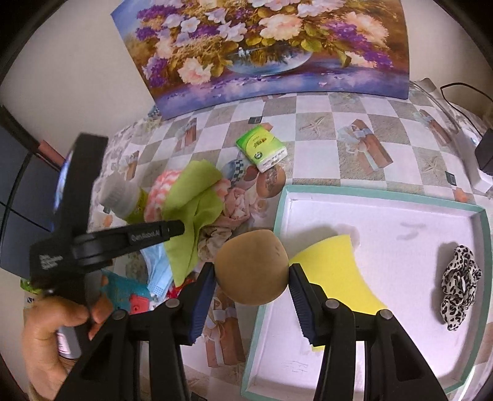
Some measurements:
Question: Would a robot that believes the yellow sponge located at (327,263) is further right than the tan plush ball located at (252,263) in this view be mistaken?
Answer: no

Question: If a person looks straight into the lens, is the tan plush ball located at (252,263) on their left side relative to the yellow sponge located at (327,263)?
Answer: no

